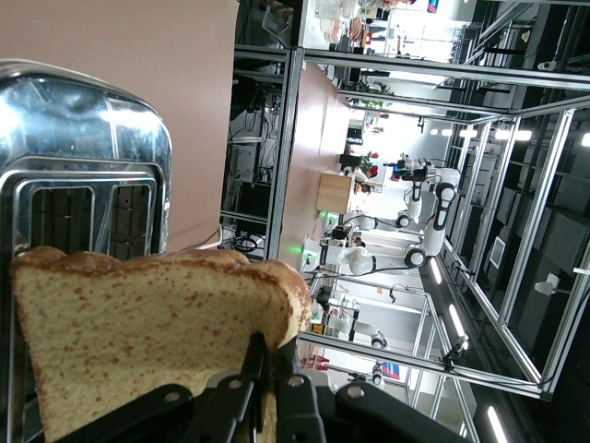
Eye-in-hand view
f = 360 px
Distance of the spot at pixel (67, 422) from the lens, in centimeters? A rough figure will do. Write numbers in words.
Seventeen centimetres
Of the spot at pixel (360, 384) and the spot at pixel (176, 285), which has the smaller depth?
The spot at pixel (360, 384)
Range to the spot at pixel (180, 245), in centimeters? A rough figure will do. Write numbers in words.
Sixty-five centimetres
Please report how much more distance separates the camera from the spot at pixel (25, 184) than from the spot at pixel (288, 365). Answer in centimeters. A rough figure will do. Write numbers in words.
Two centimetres
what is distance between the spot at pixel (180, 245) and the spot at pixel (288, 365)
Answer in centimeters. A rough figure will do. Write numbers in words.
Fifty-six centimetres
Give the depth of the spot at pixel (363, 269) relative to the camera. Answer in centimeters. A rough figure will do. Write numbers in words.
Two hundred two centimetres
